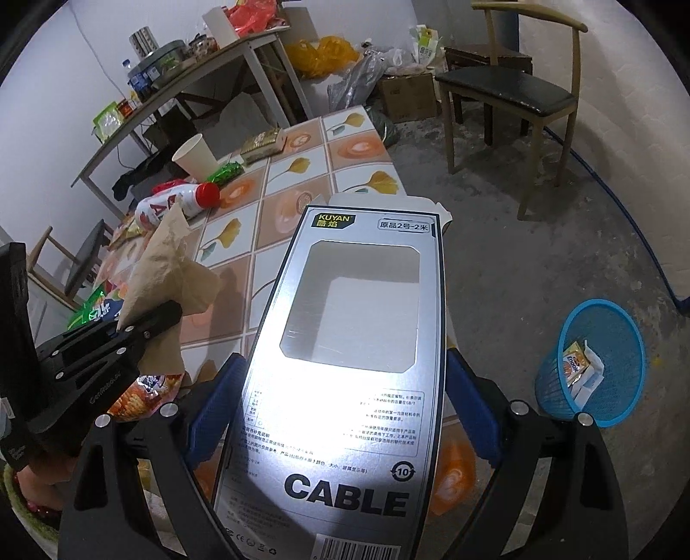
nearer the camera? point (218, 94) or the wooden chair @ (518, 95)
The wooden chair @ (518, 95)
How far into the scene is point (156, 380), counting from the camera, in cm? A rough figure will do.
21 cm
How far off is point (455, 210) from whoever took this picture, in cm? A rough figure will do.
85 cm
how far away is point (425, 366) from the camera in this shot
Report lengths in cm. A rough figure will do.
10 cm
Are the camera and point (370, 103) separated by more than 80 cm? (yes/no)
Yes
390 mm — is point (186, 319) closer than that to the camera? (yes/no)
Yes
